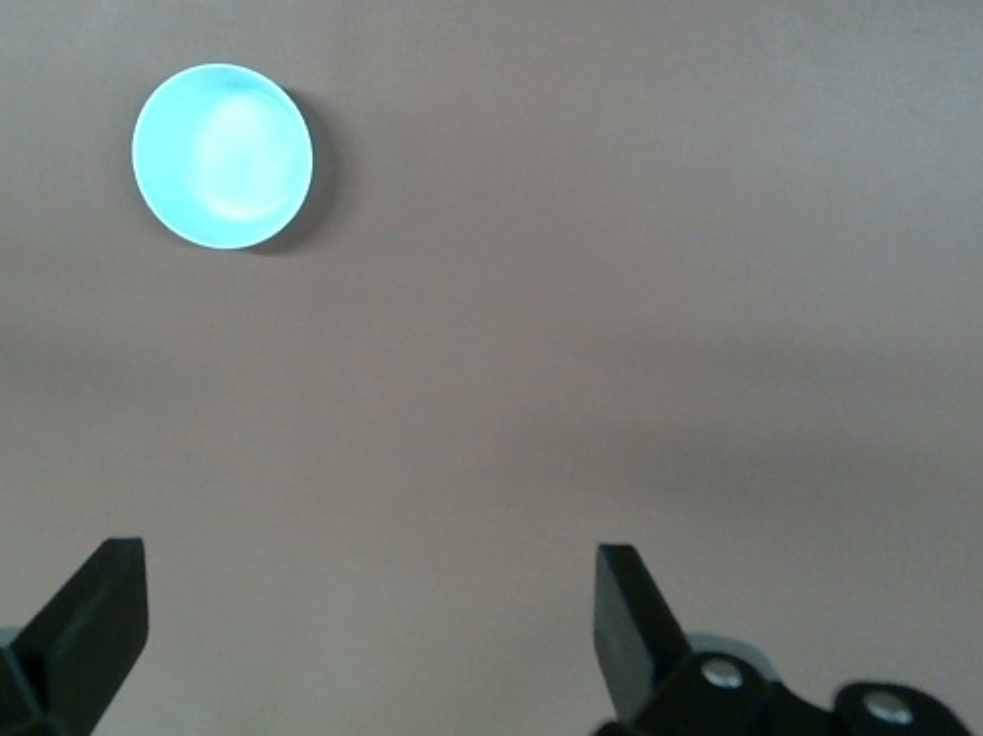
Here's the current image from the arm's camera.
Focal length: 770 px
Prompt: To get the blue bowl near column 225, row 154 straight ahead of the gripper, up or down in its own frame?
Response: up

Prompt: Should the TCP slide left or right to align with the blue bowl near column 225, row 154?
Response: left

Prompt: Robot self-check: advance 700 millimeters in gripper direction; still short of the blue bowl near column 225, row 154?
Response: no

